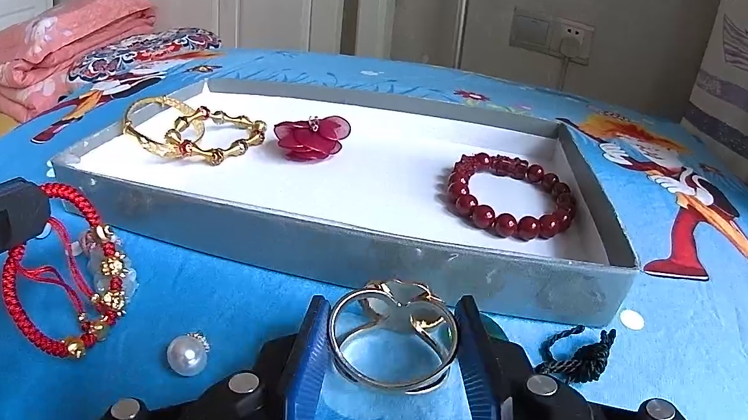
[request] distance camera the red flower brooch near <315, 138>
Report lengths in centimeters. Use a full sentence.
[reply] The red flower brooch near <315, 138> appears at a camera distance of 23.6 cm.
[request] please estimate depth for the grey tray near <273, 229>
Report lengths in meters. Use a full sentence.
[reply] The depth of the grey tray near <273, 229> is 0.147 m.
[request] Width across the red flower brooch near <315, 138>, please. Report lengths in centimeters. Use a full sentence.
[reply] The real-world width of the red flower brooch near <315, 138> is close to 2.7 cm.
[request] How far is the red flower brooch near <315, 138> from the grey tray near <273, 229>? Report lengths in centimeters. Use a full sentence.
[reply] From the red flower brooch near <315, 138> to the grey tray near <273, 229> it is 10.2 cm.
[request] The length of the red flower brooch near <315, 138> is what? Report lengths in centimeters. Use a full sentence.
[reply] Physically, the red flower brooch near <315, 138> is about 4.3 cm in length.
